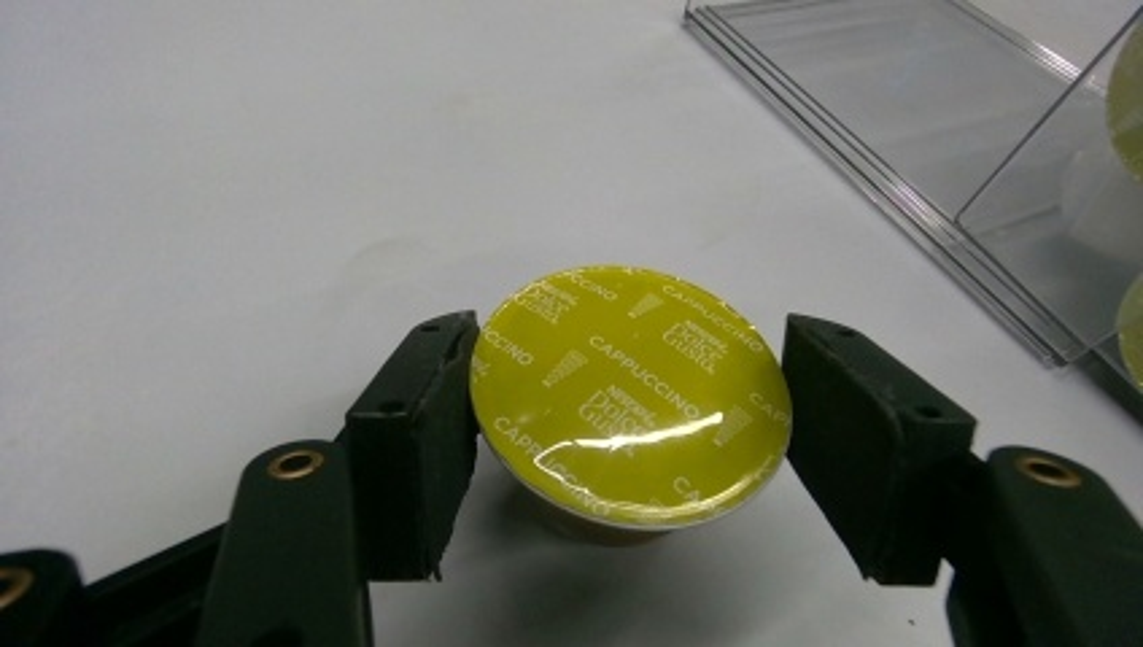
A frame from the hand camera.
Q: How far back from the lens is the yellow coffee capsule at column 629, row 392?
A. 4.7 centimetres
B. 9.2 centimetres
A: B. 9.2 centimetres
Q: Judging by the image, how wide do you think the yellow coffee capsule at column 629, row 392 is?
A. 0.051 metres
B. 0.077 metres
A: A. 0.051 metres
